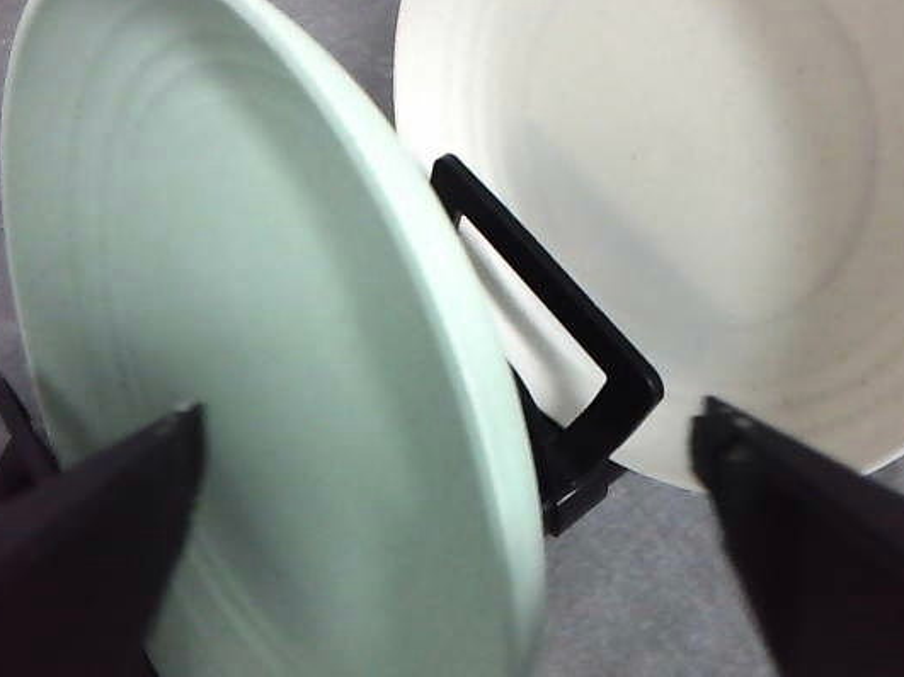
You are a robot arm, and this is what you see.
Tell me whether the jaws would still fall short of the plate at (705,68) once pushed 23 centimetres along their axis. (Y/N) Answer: N
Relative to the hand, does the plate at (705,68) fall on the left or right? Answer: right
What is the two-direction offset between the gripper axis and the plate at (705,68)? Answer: 7.1 centimetres to the right; 4.8 centimetres up
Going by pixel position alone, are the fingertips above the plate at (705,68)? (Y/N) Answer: N
